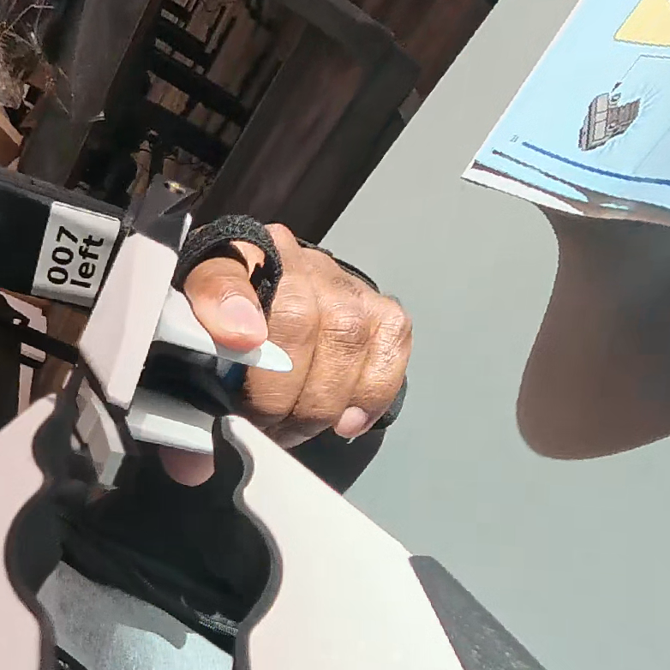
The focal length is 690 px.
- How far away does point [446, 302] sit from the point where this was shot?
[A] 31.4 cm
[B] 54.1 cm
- A
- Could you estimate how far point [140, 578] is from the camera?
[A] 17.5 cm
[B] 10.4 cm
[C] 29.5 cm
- C
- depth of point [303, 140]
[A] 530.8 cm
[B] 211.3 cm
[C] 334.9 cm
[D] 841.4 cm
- B
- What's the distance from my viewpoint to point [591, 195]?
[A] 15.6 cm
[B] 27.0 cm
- B
